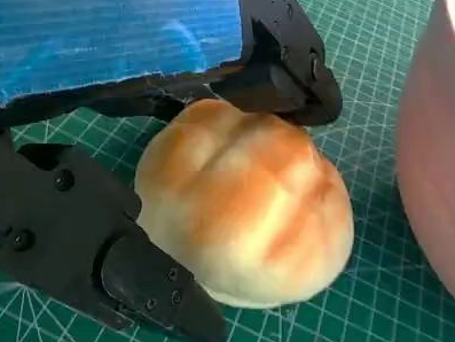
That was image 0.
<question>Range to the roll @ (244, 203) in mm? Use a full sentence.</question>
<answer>Looking through the camera, the roll @ (244, 203) is about 137 millimetres away.</answer>
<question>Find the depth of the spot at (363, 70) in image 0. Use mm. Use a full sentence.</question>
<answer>The distance between the lens and the spot at (363, 70) in image 0 is 275 millimetres.</answer>
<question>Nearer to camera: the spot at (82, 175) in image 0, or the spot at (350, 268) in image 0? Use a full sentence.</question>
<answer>From the camera's viewpoint, the closer of the spot at (82, 175) in image 0 and the spot at (350, 268) in image 0 is the spot at (82, 175) in image 0.</answer>
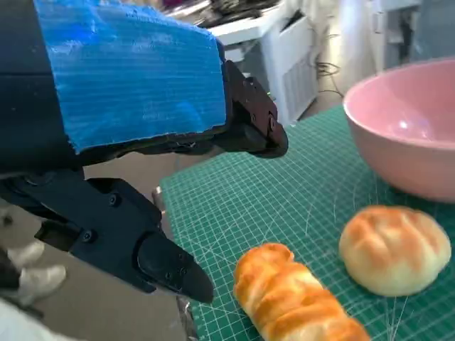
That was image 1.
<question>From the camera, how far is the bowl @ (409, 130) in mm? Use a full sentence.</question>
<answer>Measured from the camera, the bowl @ (409, 130) is 345 millimetres away.</answer>
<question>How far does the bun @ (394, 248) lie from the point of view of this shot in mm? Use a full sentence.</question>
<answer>The distance between the lens and the bun @ (394, 248) is 207 millimetres.</answer>
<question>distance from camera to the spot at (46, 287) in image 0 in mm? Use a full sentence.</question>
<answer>Seen from the camera, the spot at (46, 287) in image 0 lies at a depth of 81 millimetres.</answer>
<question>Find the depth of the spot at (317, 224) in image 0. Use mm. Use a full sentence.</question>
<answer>The distance from the camera to the spot at (317, 224) in image 0 is 146 millimetres.</answer>
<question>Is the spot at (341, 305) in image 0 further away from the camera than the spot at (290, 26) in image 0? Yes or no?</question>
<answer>Yes.</answer>
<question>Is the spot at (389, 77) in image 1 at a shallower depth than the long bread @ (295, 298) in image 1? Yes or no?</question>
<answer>No.</answer>
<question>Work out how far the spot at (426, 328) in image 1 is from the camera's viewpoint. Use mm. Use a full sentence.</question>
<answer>The spot at (426, 328) in image 1 is at a depth of 197 millimetres.</answer>
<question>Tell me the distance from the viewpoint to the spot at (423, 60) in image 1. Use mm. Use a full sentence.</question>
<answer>The depth of the spot at (423, 60) in image 1 is 1021 millimetres.</answer>
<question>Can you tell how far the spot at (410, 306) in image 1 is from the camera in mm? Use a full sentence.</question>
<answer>The distance between the lens and the spot at (410, 306) in image 1 is 212 millimetres.</answer>
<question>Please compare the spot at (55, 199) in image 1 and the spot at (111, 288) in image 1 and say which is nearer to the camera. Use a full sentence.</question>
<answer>Out of the spot at (55, 199) in image 1 and the spot at (111, 288) in image 1, closest to the camera is the spot at (55, 199) in image 1.</answer>
